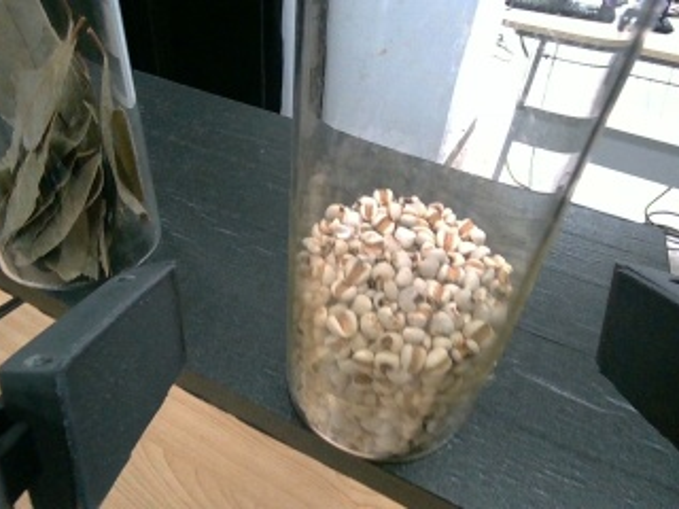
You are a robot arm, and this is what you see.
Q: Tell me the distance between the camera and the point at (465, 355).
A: 11.2 centimetres
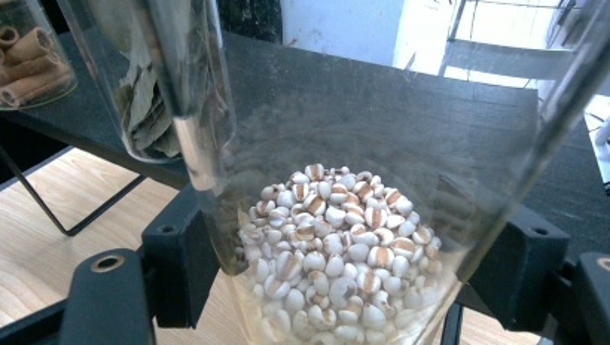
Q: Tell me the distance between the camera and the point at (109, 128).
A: 22.0 centimetres
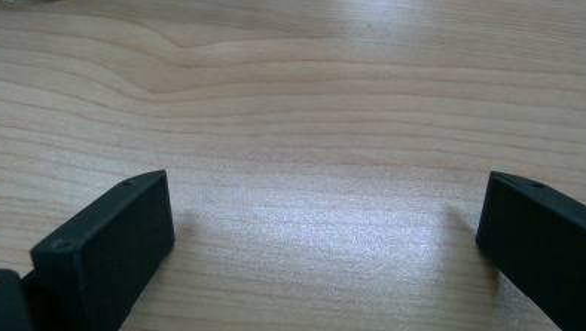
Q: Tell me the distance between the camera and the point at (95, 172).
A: 11.0 centimetres
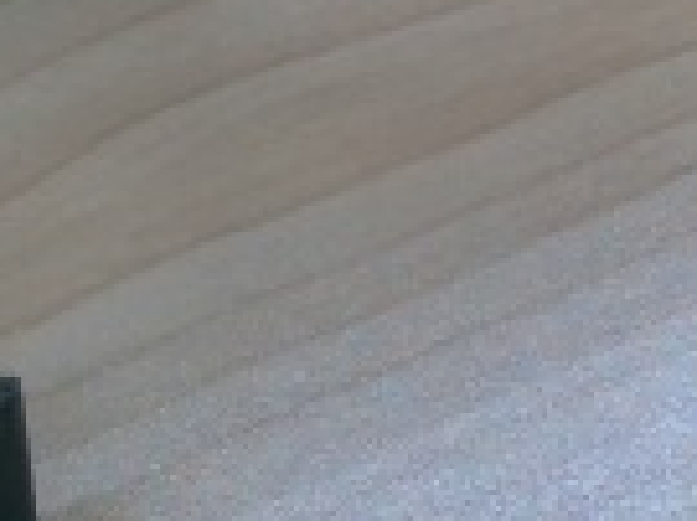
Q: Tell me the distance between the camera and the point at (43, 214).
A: 12.4 centimetres
